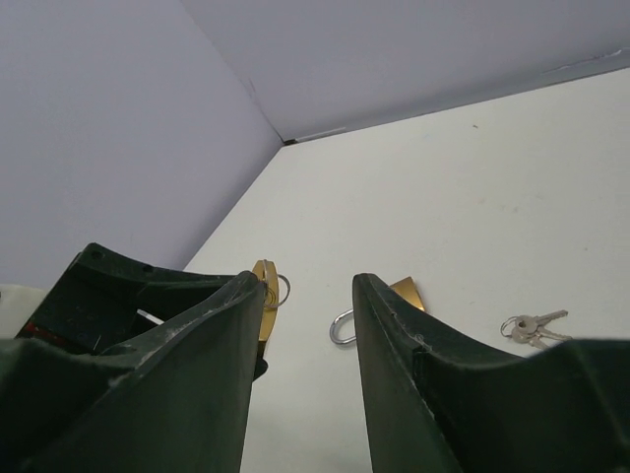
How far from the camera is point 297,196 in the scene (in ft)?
2.53

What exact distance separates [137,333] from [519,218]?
404 millimetres

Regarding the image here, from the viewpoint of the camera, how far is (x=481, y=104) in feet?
2.11

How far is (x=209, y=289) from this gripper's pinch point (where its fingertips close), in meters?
0.11

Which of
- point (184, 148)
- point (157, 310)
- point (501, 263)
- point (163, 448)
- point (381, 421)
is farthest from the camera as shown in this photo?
point (184, 148)

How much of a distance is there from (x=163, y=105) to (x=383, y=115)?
47.3cm

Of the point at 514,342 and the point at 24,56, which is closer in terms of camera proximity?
the point at 514,342

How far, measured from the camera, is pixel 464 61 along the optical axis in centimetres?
66.2

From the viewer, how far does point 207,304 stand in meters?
0.11

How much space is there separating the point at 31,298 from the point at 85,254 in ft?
0.12

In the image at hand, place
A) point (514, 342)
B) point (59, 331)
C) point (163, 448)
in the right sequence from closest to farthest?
point (163, 448) → point (59, 331) → point (514, 342)

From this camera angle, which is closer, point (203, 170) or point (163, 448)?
point (163, 448)

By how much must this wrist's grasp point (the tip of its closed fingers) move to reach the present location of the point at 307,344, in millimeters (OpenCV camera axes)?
(-4, 118, 328)

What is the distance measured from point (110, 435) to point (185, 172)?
870mm

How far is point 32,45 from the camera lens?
2.156 ft

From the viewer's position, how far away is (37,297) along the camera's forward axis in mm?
223

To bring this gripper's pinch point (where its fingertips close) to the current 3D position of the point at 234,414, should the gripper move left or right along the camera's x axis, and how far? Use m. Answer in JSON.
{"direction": "left", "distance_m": 0.018}

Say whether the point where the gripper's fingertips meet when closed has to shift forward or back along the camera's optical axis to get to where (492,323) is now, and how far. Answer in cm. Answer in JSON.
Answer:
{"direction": "forward", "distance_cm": 21.6}

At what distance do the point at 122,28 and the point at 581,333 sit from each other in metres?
0.89

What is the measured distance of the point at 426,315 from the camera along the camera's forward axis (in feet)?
0.32

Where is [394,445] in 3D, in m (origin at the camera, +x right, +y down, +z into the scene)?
(0.017, 0.045, 0.082)

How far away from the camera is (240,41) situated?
0.86 m

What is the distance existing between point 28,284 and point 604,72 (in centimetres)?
96.3

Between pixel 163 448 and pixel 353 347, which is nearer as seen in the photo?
pixel 163 448

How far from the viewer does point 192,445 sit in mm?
71

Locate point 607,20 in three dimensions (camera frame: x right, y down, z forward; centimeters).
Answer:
(40.6, -29.3, 52.7)

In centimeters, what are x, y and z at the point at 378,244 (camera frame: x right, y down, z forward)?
(9.1, 1.5, 53.6)
